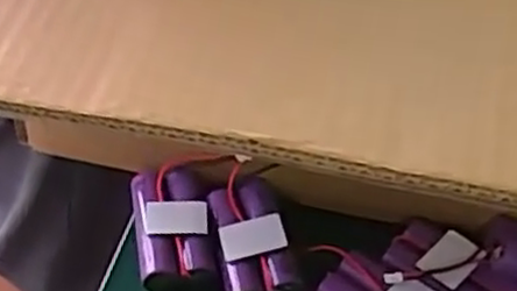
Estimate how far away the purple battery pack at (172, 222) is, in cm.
40.7
